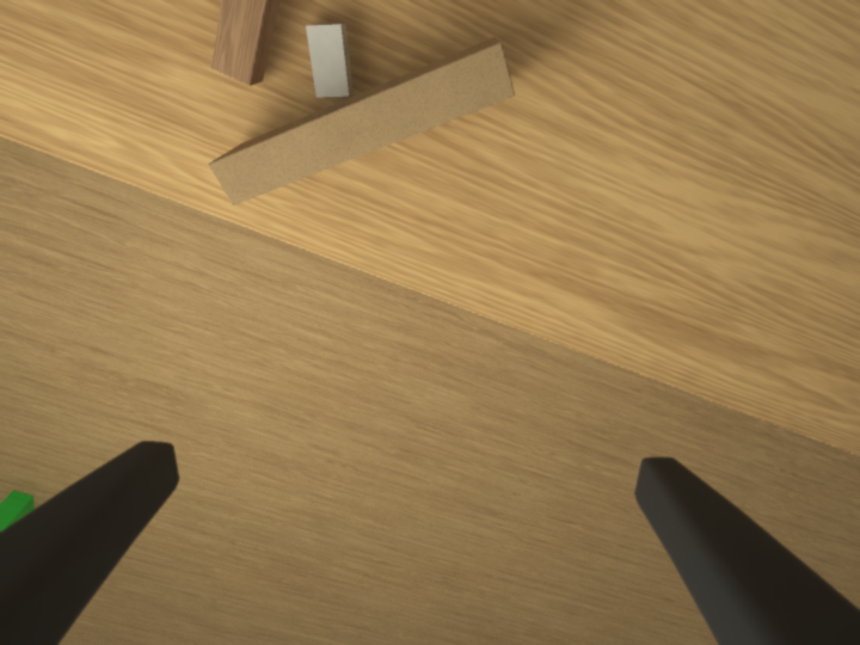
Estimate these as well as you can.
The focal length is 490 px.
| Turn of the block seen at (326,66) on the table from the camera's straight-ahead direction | 6° |
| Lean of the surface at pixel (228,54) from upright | 90° |
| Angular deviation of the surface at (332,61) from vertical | 90° |
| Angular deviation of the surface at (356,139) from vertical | 90° |
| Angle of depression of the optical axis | 57° |
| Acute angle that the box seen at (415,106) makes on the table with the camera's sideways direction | 21° |
